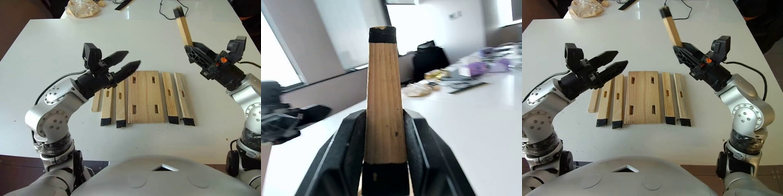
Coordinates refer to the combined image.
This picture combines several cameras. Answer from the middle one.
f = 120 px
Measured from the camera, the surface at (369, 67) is 101 mm away.
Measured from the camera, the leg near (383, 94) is 95 mm away.
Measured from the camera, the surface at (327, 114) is 221 mm away.
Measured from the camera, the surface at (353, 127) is 69 mm away.
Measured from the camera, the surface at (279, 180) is 413 mm away.
